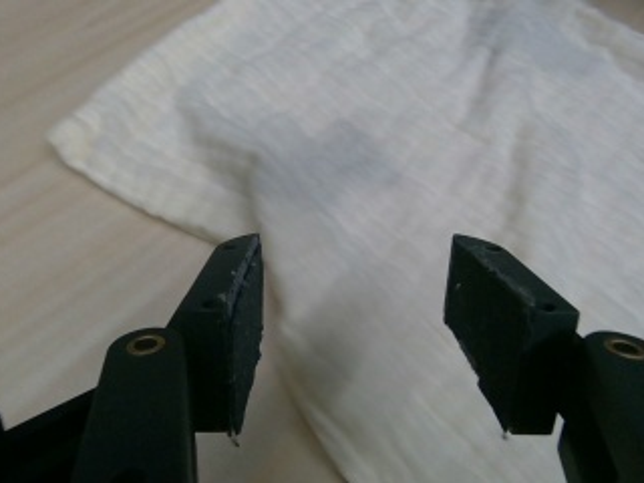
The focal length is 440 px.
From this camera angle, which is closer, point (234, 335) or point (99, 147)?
point (234, 335)

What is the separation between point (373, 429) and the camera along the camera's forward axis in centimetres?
14.3

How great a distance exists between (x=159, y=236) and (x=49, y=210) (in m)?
0.045

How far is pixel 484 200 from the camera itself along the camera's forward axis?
7.34 inches

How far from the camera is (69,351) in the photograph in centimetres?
14.6

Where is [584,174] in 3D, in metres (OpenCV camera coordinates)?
(0.119, -0.031, 0.197)

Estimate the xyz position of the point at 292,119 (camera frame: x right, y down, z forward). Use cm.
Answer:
(-1.3, -5.5, 19.7)

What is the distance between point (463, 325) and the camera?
0.298 ft

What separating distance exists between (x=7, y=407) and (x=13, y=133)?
0.112 metres

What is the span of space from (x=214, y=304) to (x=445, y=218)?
0.426 ft

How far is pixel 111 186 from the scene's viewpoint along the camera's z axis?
175mm

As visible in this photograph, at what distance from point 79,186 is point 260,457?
0.409ft

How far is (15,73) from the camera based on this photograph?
196 millimetres

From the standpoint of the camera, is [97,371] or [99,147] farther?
[99,147]

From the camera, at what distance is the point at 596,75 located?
0.227 meters

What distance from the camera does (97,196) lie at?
172 mm

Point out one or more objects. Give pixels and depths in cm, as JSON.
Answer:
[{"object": "cloth", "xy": [453, 151], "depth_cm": 19.6}]

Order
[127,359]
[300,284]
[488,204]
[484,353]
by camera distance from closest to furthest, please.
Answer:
[127,359], [484,353], [300,284], [488,204]
